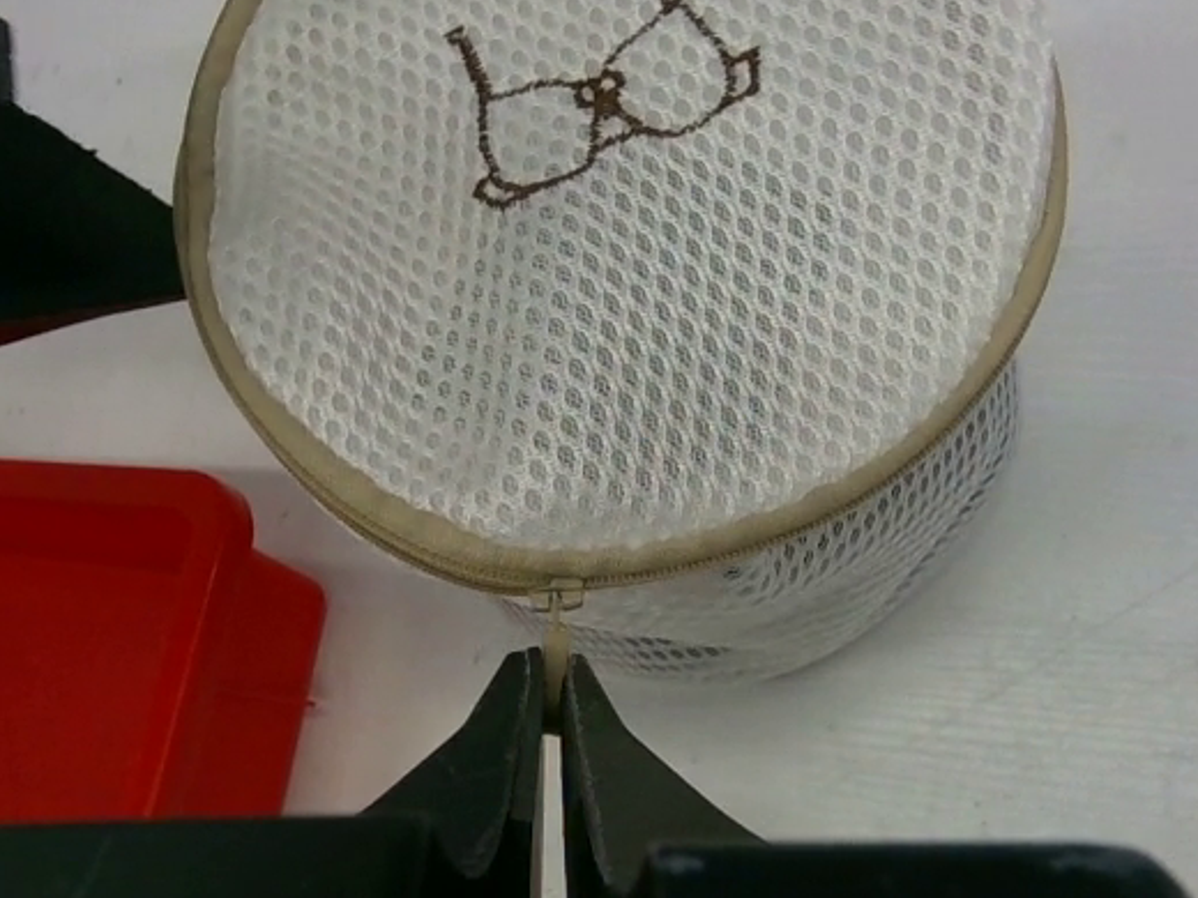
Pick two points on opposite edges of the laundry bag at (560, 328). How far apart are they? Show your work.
Real size ≈ 14.4 cm
Edge pixels: (199, 328), (1026, 328)
Apparent size = 1026 − 199 = 827 px
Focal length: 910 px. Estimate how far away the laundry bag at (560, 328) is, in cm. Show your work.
Depth = focal length × real size ÷ apparent size = 910 × 14.4 ÷ 827 = 15.8 cm
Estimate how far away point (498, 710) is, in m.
0.116
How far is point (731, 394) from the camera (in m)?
0.152
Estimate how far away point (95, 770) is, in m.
0.340
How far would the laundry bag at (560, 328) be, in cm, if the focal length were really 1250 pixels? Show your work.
Depth = focal length × real size ÷ apparent size = 1250 × 14.4 ÷ 827 = 21.8 cm
